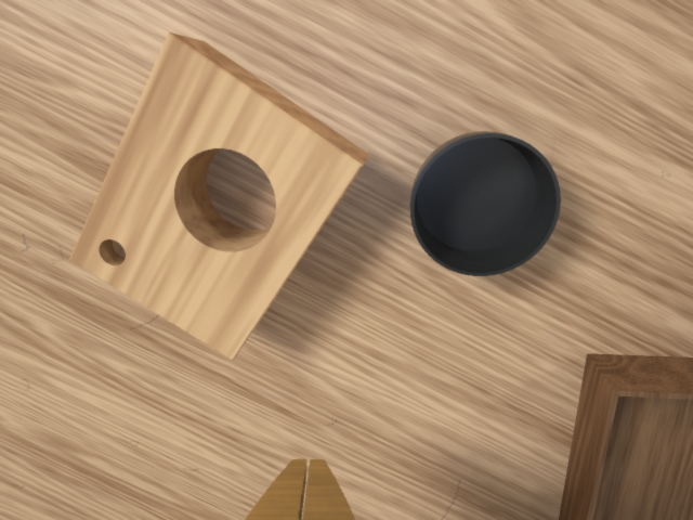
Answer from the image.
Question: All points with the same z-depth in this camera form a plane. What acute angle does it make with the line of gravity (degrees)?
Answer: 69 degrees

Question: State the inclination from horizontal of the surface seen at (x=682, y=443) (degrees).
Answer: 0 degrees

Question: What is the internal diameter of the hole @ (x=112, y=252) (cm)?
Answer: 0.8 cm

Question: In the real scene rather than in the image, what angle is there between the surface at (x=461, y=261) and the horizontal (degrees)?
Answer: 87 degrees

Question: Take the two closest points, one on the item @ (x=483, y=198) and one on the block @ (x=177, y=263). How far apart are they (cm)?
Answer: 1.5 cm

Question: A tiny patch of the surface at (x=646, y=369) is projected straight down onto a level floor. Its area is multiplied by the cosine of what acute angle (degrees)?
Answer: 90 degrees

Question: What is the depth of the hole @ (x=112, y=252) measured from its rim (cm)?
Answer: 0.7 cm

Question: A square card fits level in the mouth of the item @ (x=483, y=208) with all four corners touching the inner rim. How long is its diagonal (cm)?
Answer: 3.7 cm

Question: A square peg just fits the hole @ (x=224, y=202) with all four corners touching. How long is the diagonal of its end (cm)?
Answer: 2.9 cm

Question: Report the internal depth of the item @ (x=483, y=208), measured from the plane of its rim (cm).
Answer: 1.6 cm

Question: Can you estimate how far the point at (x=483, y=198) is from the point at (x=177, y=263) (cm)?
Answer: 9.4 cm

